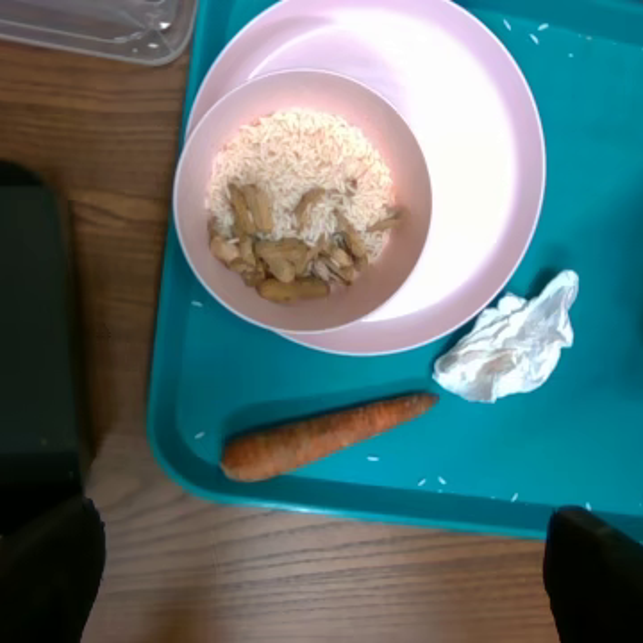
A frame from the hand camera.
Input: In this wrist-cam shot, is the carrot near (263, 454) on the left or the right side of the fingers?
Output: left
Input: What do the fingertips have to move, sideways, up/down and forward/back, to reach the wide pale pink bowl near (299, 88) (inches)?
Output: left: 0.5in, up: 2.0in and forward: 8.7in
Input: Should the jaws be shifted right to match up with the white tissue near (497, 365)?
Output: yep
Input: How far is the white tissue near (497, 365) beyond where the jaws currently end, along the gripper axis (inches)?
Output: roughly 8.1in
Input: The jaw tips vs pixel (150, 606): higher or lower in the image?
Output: higher
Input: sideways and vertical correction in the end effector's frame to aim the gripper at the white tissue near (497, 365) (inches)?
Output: right: 3.7in and down: 3.5in
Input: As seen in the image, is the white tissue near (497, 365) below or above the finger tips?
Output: above
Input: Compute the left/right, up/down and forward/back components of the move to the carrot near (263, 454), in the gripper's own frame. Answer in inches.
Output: left: 1.4in, down: 5.3in and forward: 7.3in
